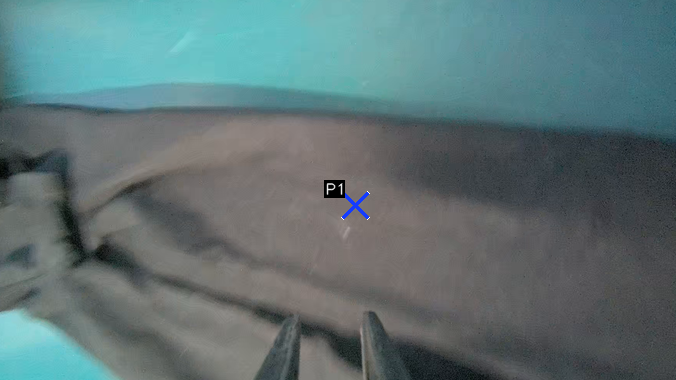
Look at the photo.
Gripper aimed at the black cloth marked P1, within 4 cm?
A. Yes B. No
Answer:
A
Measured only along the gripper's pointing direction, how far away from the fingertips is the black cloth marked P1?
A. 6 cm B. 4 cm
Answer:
A
